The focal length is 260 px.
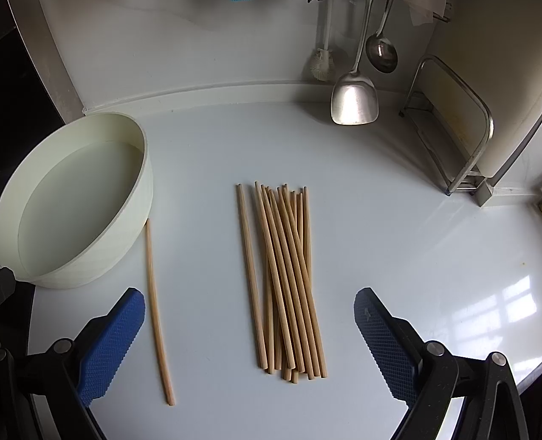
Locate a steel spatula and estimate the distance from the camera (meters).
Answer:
(354, 96), 0.386 meters

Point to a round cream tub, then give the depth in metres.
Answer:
[35,262], 0.251 metres

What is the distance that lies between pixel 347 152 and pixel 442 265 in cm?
22.8

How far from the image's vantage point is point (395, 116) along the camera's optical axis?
47.4 centimetres

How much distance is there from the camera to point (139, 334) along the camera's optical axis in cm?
24.7

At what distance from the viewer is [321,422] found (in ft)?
0.683

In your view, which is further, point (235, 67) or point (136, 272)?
point (235, 67)

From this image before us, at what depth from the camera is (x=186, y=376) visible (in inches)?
8.97

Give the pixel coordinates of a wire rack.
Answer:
(456, 126)

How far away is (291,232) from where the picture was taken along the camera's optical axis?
317mm

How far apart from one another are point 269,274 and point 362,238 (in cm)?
13.1

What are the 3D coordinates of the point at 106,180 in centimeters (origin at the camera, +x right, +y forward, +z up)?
(-23.9, 32.6, 5.9)

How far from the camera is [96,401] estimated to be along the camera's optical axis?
0.195 meters

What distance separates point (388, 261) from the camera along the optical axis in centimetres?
30.9

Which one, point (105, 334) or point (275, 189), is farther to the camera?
point (275, 189)

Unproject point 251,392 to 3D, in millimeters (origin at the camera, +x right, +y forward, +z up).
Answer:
(-17, 224, -176)

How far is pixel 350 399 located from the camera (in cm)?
22.2

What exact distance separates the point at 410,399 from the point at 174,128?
47.6cm

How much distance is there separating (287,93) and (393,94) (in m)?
0.226

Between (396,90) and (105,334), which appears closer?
(105,334)
